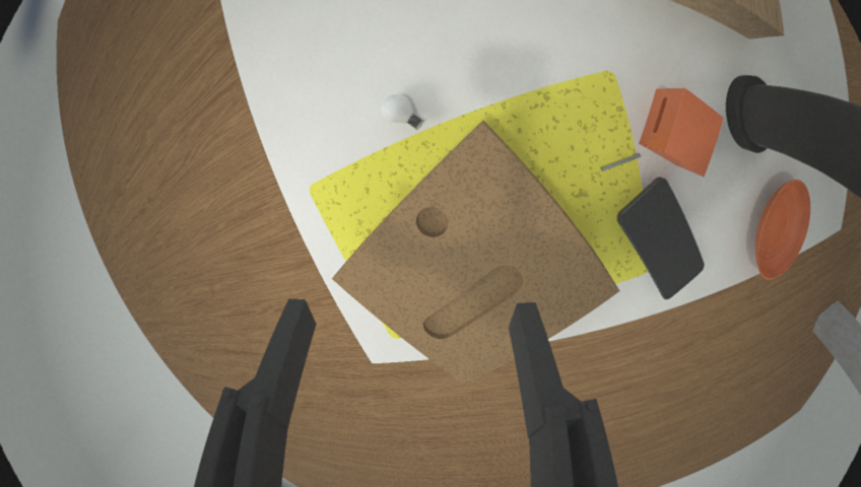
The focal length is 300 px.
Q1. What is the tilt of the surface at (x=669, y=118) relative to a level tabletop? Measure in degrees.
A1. 90

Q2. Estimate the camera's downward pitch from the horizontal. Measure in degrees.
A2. 63

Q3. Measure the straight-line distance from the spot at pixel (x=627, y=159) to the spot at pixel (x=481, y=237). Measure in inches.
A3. 7

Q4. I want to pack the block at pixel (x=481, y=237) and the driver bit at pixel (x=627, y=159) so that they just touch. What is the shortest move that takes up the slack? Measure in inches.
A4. 2

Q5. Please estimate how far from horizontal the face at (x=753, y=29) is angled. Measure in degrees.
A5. 90

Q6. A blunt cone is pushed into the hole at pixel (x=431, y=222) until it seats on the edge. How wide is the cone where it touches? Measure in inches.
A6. 1

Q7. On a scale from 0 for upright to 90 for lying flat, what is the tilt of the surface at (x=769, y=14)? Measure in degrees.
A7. 90

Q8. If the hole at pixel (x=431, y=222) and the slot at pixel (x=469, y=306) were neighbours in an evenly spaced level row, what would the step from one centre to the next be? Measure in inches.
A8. 3

